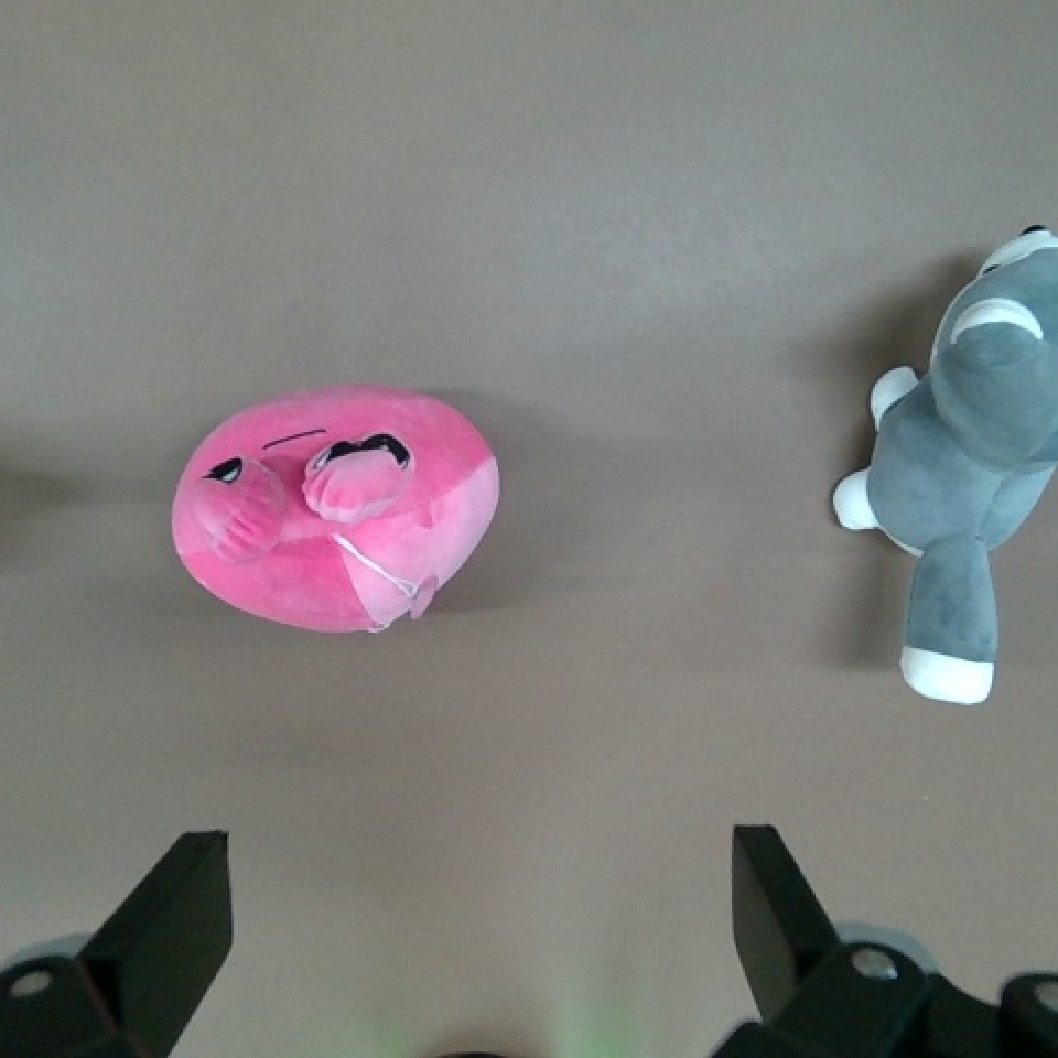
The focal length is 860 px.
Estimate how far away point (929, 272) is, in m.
0.552
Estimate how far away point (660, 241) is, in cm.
54.8
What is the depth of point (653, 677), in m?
0.615
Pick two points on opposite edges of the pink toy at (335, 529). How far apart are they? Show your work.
True size ≈ 14.0 cm
Edges: (335, 389), (335, 631)
Size in the image = 631 - 389 = 242 px
